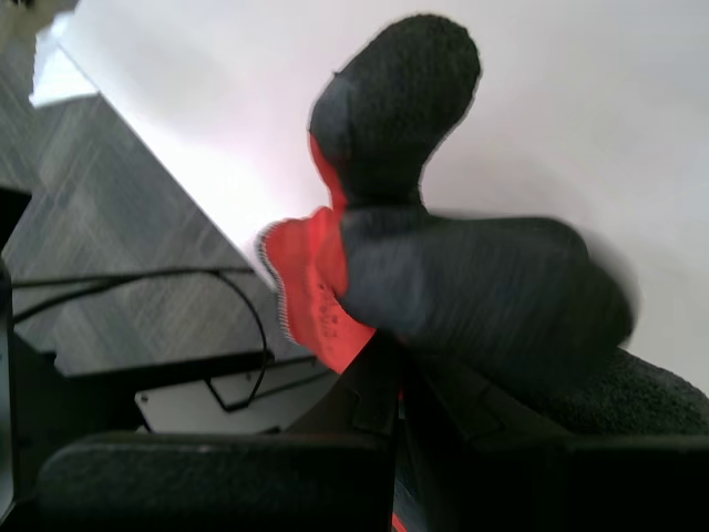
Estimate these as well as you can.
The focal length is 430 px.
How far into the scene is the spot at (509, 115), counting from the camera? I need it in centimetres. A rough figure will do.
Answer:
Around 36cm.
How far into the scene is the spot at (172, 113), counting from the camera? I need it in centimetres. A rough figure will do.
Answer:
Around 52cm.
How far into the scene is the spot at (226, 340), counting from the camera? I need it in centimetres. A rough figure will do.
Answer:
Around 150cm.
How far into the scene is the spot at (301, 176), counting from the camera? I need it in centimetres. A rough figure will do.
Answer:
Around 44cm.
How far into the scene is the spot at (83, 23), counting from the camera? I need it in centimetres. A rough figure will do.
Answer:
Around 59cm.
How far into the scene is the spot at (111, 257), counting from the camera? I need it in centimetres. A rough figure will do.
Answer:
Around 179cm.
